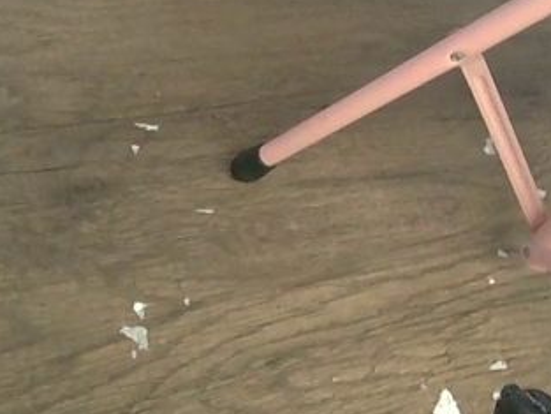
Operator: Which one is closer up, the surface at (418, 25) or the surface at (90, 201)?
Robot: surface at (90, 201)
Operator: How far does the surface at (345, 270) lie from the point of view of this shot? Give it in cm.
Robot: 40
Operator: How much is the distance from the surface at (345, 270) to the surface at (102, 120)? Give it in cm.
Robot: 17
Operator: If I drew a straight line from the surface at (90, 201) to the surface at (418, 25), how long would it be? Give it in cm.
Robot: 30
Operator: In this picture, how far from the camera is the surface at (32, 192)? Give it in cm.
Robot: 38
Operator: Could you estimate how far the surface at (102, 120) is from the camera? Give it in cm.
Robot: 42
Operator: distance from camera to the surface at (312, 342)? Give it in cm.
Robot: 37
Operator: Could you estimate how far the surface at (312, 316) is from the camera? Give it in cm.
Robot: 38
